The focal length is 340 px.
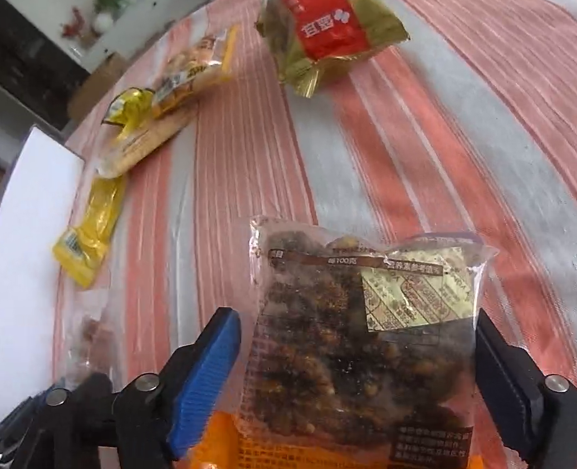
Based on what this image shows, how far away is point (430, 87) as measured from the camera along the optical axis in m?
0.159

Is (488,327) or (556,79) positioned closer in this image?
(488,327)

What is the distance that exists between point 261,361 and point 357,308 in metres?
0.034

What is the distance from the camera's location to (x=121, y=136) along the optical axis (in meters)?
0.303

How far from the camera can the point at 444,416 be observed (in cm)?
8.0

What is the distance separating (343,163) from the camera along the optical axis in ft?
0.562

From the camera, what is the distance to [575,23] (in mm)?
119

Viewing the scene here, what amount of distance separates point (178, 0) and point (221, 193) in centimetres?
273.4

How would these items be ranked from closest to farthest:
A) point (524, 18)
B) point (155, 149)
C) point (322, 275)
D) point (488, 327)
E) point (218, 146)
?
point (488, 327)
point (322, 275)
point (524, 18)
point (218, 146)
point (155, 149)

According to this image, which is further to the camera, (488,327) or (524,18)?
(524,18)

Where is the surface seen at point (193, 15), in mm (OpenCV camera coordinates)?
(-158, -324, 432)

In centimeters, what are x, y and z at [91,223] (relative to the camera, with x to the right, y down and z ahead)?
(-18.5, -0.9, 28.2)

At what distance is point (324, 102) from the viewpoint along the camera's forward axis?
0.197 meters

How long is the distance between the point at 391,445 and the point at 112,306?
236 mm

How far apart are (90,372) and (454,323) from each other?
0.906 ft

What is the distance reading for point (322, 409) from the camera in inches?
3.58

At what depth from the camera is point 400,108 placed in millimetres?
164

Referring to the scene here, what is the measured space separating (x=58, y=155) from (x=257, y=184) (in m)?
0.364

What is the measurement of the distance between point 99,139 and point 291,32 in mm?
384

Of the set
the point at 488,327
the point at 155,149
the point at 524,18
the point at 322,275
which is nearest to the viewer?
the point at 488,327

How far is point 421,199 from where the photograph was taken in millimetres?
139

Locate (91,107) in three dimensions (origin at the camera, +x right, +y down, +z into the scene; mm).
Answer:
(-1730, -1036, 2446)

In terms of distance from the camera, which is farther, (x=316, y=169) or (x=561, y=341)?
(x=316, y=169)
